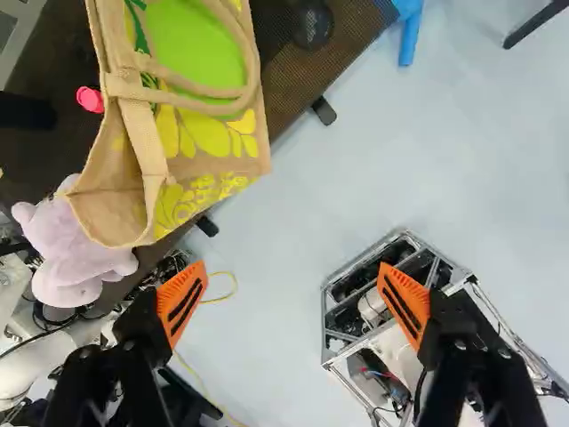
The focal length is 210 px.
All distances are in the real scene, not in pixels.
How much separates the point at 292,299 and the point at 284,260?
0.255 metres

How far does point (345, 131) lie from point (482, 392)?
1094 millimetres

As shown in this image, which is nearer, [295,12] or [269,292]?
[295,12]

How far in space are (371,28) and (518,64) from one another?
3.399ft

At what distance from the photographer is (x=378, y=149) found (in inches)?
41.01

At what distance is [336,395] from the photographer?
1.390m

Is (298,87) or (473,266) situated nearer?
(298,87)

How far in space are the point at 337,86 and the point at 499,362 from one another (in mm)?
1157

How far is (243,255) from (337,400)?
1168mm

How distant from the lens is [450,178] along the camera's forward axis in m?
1.027

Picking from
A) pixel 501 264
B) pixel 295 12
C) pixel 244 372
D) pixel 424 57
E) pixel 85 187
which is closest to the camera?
pixel 85 187

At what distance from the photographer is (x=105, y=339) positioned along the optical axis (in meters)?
0.843

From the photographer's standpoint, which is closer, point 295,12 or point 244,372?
point 295,12

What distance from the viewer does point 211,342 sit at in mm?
1417

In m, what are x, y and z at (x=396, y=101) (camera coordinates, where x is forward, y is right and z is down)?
(0.983, 0.492, -0.561)

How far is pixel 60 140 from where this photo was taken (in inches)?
20.70

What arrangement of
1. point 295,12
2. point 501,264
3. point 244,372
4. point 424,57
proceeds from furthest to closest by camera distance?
1. point 244,372
2. point 501,264
3. point 424,57
4. point 295,12

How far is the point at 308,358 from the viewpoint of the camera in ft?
4.452

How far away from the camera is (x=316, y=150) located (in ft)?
3.538

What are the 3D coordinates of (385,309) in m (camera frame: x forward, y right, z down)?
(0.716, 0.317, 0.295)

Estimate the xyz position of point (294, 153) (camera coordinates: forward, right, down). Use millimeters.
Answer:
(1093, 15, -353)

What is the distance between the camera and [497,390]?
88 millimetres

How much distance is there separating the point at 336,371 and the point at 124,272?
2.213 ft
